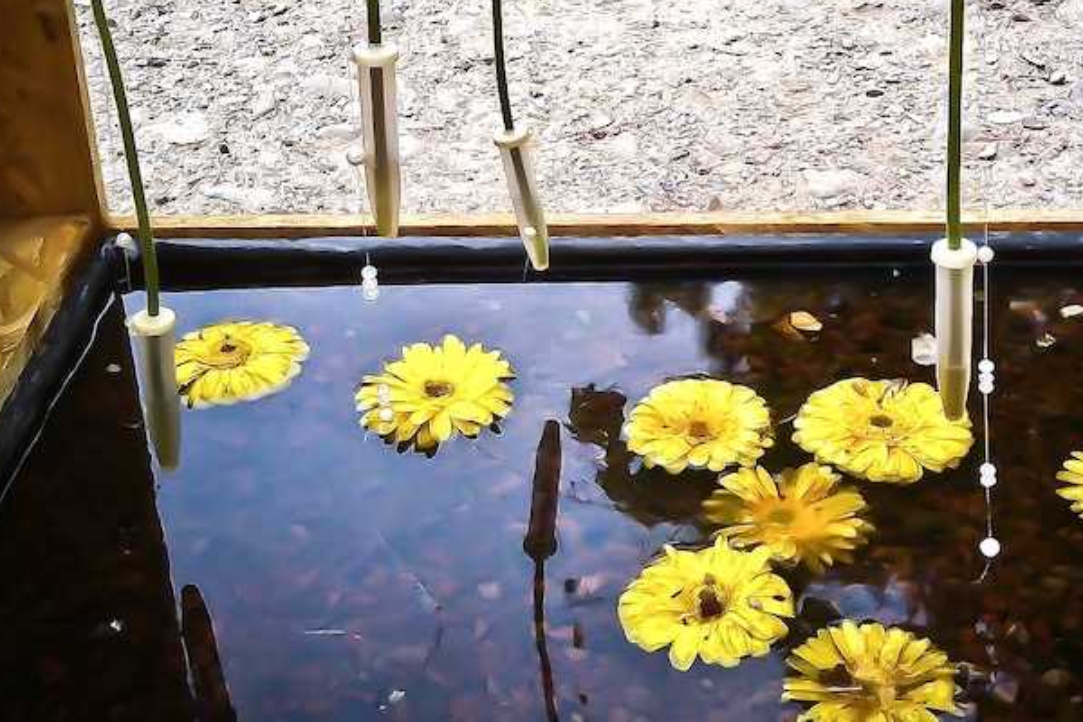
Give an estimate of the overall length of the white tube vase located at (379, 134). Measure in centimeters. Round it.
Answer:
9 centimeters
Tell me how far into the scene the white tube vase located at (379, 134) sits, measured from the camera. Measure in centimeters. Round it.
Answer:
122 centimeters
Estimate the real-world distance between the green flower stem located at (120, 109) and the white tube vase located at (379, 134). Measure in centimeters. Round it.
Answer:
12 centimeters
